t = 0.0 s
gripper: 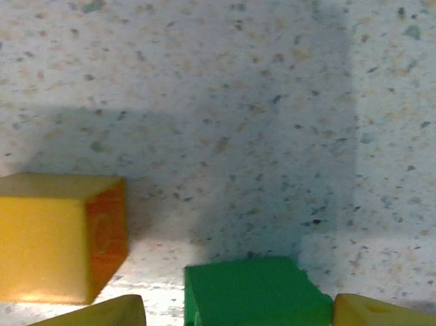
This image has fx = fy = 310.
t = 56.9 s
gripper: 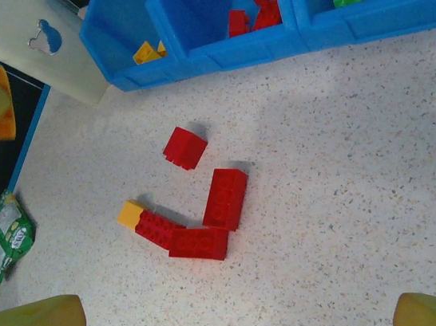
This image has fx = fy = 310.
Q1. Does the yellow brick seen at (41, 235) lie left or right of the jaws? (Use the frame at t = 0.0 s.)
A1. Left.

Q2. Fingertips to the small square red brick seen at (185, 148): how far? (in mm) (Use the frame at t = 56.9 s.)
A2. About 295mm.

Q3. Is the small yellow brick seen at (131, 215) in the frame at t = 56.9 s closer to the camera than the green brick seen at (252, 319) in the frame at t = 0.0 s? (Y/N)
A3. N.

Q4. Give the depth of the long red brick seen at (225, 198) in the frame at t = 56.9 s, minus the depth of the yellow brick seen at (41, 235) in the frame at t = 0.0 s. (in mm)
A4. 243mm.

